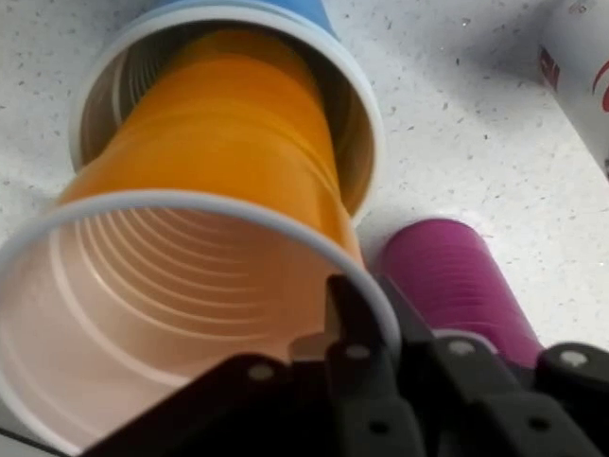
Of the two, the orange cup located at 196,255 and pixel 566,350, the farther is the orange cup located at 196,255.
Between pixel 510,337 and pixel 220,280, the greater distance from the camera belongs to pixel 510,337.
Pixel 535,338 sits 31cm from the camera.
